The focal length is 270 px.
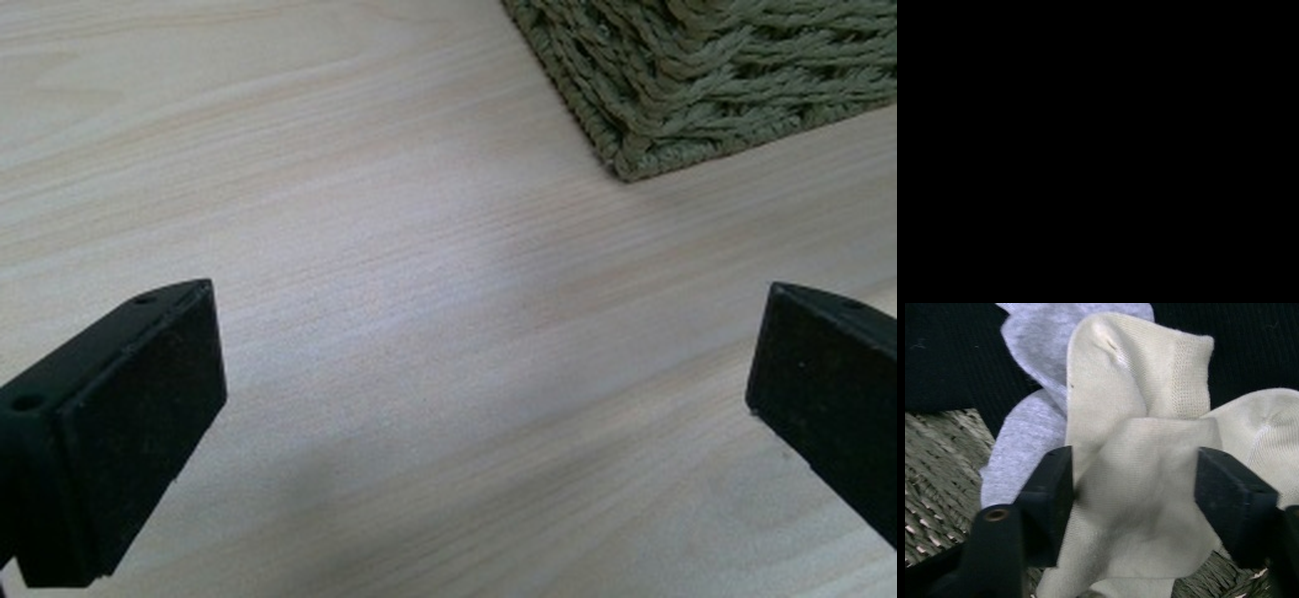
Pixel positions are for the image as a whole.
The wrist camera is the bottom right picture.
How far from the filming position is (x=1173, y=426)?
85 mm

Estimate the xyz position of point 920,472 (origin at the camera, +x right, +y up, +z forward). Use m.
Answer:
(-0.114, -0.014, 0.172)

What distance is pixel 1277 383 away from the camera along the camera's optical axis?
0.130m

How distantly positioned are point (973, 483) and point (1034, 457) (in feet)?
0.218

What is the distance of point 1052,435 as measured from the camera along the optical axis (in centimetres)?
12.5

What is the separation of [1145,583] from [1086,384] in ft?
0.353

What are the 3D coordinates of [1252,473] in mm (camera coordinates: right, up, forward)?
(43, -6, 74)

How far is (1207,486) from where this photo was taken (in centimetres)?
8.4

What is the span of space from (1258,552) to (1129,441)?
0.047 m

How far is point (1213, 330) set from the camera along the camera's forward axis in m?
0.131

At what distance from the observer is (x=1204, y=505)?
0.284 feet

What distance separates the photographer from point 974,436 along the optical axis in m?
0.165

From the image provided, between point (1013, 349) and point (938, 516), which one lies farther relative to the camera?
point (938, 516)

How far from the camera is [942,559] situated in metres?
0.063

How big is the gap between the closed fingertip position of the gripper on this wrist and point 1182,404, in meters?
0.040

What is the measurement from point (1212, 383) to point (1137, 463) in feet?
0.246

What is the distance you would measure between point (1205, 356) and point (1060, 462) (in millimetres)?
87

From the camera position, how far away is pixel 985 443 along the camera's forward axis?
0.164m

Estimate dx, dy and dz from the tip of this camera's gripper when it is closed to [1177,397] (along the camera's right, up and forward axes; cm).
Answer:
(2.3, 3.2, 1.3)

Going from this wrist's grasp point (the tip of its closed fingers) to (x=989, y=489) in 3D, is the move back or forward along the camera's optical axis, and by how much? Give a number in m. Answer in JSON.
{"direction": "forward", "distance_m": 0.023}

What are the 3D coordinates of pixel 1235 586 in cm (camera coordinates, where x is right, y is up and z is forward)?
(7.9, -8.0, 15.4)

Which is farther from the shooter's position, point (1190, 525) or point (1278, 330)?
point (1278, 330)

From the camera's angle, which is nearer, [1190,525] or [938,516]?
[1190,525]

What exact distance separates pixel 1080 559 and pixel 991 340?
0.118 metres

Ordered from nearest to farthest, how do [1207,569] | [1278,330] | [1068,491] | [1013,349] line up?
[1068,491] < [1013,349] < [1278,330] < [1207,569]

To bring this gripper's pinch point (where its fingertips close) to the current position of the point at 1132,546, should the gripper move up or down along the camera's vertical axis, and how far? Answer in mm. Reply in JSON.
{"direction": "down", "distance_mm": 30}

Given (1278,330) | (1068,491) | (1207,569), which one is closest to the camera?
(1068,491)
